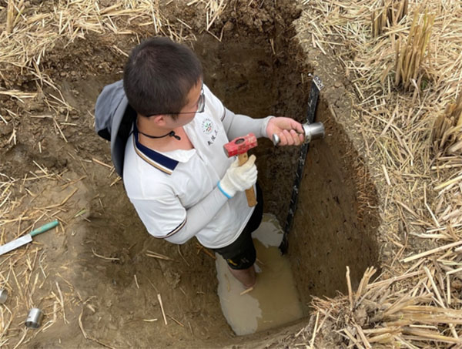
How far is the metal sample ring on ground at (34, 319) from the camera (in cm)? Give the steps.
Edges: (37, 308), (31, 327)
Real size ≈ 13.3 cm
Apparent size = √((37 - 31)² + (327 - 308)²) = 20 px
Focal length ≈ 350 px
Distance from the camera = focal length · real size / apparent size = 350 · 13.3 / 20 = 232.8 cm
